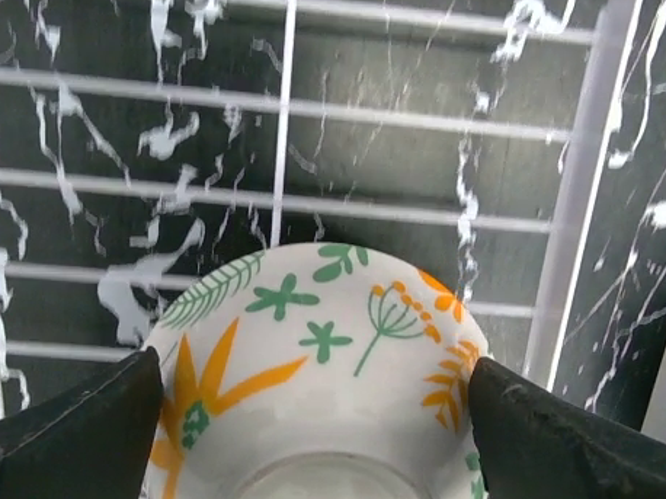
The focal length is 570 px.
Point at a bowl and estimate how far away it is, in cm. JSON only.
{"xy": [316, 489], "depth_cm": 12.1}
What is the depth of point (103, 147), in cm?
20.0
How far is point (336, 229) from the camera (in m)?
0.21
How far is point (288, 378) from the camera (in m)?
0.12
